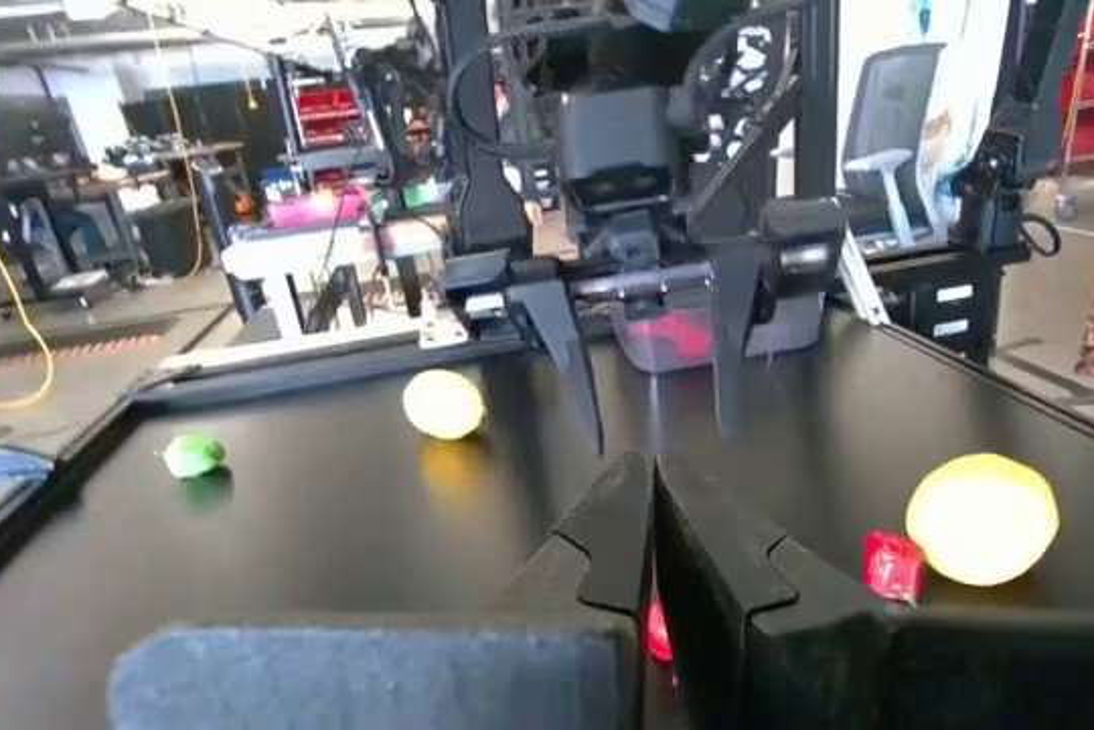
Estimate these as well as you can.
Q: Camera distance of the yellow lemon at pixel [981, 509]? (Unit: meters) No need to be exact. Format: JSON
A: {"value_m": 0.30}
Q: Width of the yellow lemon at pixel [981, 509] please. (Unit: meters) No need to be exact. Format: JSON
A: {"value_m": 0.06}
